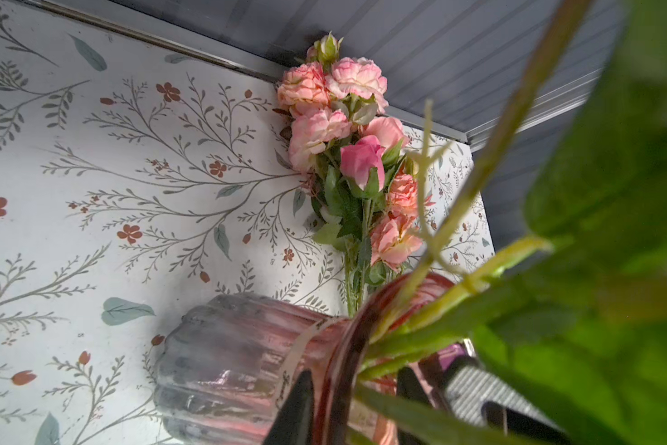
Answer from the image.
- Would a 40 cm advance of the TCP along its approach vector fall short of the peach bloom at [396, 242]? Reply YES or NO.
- NO.
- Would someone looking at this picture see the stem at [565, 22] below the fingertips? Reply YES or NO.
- NO.
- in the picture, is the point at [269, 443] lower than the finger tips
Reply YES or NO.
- YES.
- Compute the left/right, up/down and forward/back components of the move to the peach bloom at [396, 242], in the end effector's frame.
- Right 4.9 cm; down 9.2 cm; forward 22.6 cm.
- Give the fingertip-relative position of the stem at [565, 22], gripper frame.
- Right 3.8 cm; up 9.1 cm; back 0.0 cm.
